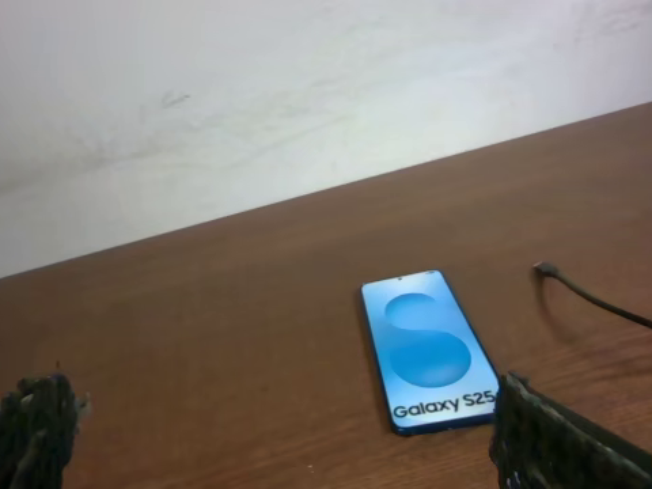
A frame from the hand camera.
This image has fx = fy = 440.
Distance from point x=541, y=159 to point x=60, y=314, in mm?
Roughly 617 mm.
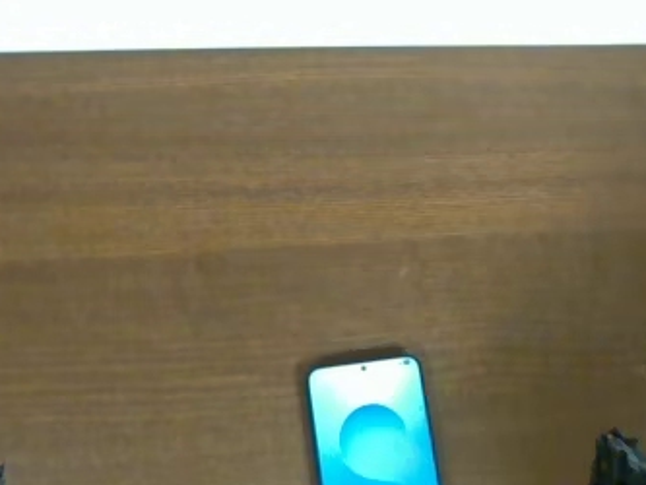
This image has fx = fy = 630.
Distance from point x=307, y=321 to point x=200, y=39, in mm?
Roughly 210 mm.
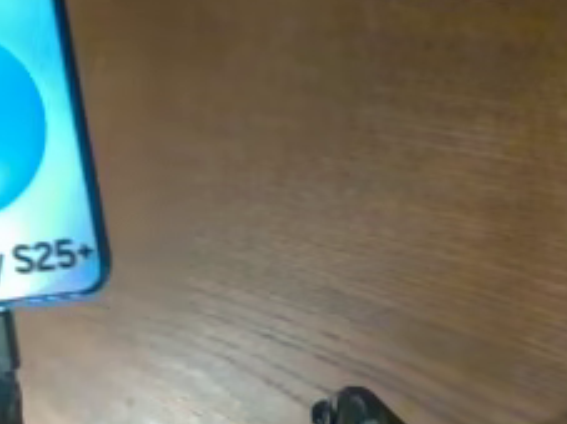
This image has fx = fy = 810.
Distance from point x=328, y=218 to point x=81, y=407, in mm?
Roughly 178 mm.
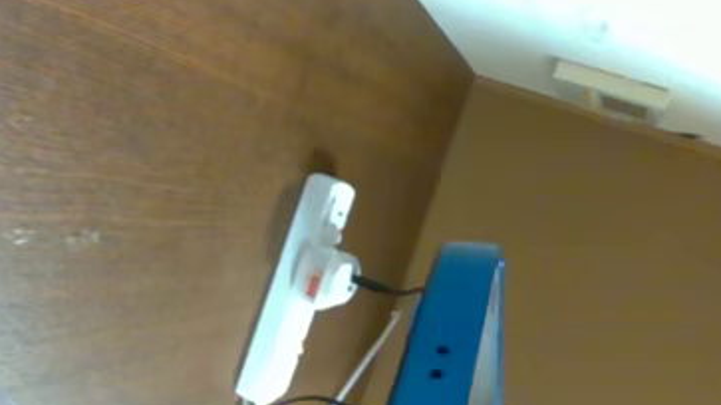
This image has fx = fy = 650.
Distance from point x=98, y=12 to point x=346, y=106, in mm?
Roughly 288 mm.
